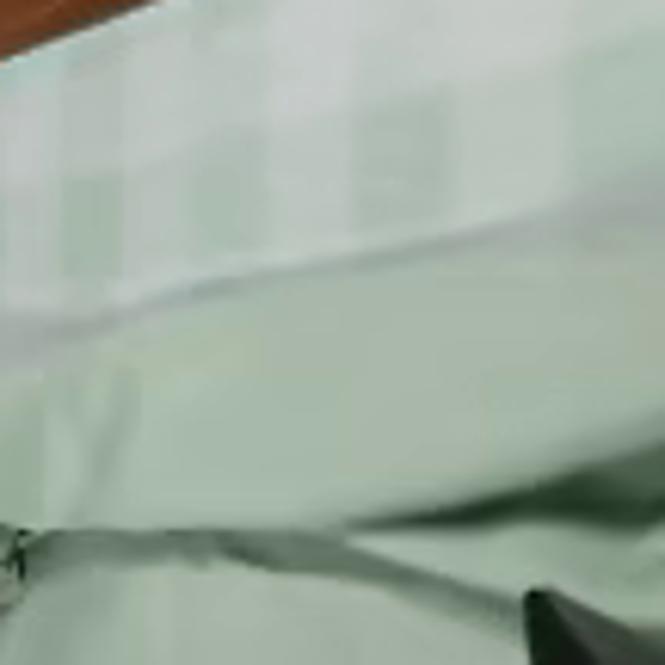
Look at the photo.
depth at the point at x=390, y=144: 420 mm
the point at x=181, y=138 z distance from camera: 482 mm
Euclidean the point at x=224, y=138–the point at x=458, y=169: 99 mm
